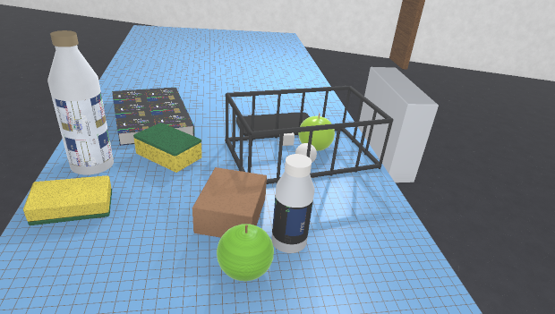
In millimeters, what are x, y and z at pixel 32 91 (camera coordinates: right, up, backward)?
(-1532, 407, -2534)

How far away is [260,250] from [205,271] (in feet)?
0.267

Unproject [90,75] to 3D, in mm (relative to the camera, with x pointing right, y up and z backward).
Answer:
(-254, 111, -550)

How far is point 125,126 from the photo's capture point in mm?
693

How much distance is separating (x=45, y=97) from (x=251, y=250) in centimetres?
252.4

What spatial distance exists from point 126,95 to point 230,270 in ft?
1.706

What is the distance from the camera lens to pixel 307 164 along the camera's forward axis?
1.451 ft

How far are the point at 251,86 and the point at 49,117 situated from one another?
1.778 meters

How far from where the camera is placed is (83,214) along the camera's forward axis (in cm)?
51.3

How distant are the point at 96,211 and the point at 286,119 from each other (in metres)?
0.409

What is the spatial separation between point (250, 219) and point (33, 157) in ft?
5.952

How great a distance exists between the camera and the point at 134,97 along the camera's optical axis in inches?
31.50

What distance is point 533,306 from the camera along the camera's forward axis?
4.382 feet

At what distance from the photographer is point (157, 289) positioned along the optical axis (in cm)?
43.1

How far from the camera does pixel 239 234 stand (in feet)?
1.406

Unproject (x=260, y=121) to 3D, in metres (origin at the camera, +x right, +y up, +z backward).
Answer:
(-0.034, 0.071, -0.785)

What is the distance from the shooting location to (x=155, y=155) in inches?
24.94

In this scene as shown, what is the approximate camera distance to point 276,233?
1.594ft
